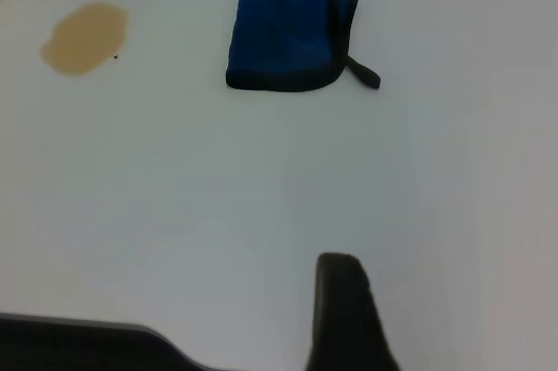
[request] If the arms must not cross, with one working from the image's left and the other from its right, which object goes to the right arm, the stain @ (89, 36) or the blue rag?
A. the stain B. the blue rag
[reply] B
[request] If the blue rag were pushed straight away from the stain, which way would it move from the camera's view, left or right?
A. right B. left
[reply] A
